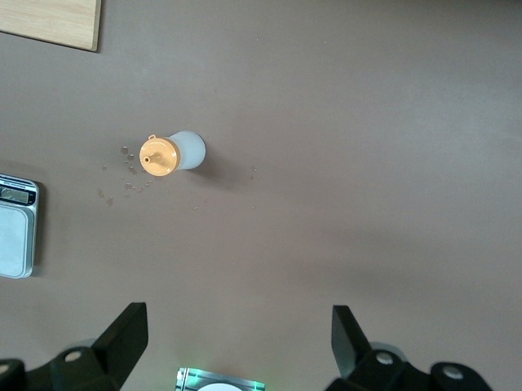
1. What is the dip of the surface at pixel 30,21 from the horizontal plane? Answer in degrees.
Around 1°.
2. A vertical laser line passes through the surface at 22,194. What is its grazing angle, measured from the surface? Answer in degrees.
Around 89°.
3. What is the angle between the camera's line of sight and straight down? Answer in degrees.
Around 12°.
